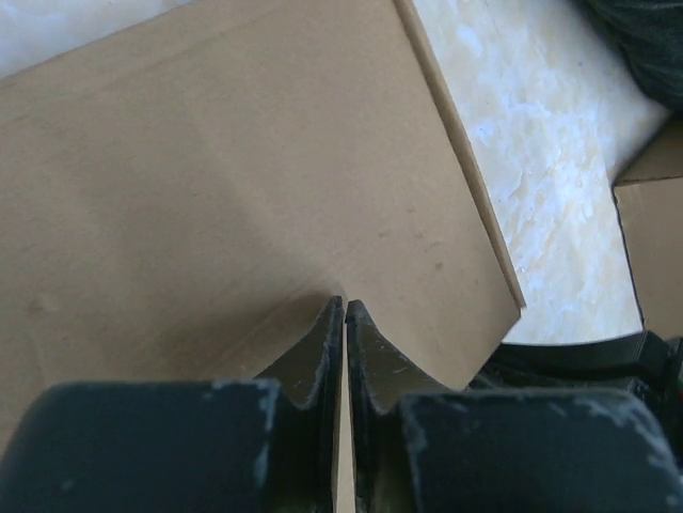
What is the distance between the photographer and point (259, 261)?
15.1cm

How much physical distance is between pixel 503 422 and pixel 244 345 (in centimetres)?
12.7

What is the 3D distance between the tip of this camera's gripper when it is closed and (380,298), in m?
0.031

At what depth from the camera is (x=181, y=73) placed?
0.138m

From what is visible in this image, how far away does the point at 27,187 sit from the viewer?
118 mm

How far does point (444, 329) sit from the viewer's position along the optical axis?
192 millimetres

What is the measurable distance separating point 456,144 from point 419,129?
0.023m

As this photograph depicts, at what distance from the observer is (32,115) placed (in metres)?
0.118

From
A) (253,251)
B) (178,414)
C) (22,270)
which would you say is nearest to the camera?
(178,414)

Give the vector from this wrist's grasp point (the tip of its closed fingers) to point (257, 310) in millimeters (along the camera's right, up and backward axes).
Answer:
(-33, 0, -1)

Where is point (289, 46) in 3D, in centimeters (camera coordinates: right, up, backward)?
(-2.2, 8.1, -16.0)

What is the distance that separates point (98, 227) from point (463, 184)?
158 millimetres

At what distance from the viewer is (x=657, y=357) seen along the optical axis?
170 mm

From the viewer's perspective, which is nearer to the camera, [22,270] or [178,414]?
[178,414]

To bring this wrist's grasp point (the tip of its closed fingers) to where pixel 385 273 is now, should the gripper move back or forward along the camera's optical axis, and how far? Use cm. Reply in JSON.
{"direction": "forward", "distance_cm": 3.2}

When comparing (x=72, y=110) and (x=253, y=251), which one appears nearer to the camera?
(x=72, y=110)

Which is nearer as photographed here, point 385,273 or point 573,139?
point 385,273

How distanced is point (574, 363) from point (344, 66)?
167mm

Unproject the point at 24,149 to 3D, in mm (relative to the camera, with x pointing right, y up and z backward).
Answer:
(-92, 31, -117)

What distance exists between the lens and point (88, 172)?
12.5 centimetres

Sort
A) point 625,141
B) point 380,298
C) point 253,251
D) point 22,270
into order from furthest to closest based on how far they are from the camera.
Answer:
1. point 625,141
2. point 380,298
3. point 253,251
4. point 22,270

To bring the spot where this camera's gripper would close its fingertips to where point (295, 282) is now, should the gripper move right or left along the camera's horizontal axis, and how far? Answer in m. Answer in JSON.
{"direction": "left", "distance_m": 0.021}

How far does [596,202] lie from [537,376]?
23.1 cm

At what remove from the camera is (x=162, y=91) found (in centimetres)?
13.5

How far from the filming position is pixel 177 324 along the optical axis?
137 millimetres

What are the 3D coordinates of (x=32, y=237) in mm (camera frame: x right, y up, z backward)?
(-90, 6, -118)

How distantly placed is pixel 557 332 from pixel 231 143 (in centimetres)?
30.7
